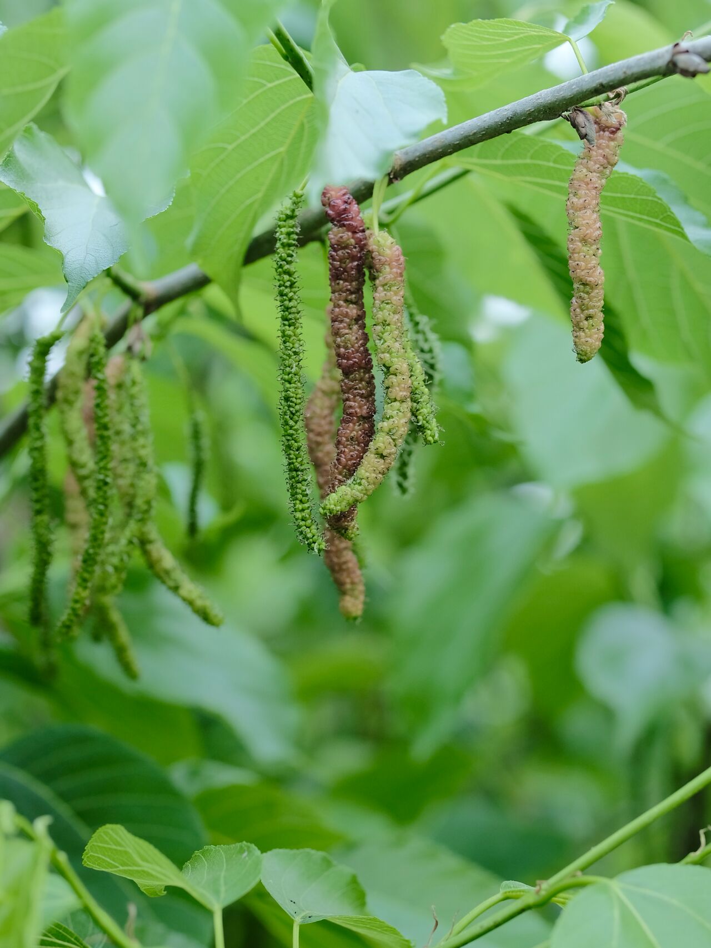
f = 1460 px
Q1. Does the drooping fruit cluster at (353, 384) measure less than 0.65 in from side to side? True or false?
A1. False

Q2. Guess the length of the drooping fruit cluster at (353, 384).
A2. 4 in

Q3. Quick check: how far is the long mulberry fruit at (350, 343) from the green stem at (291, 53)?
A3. 3 in

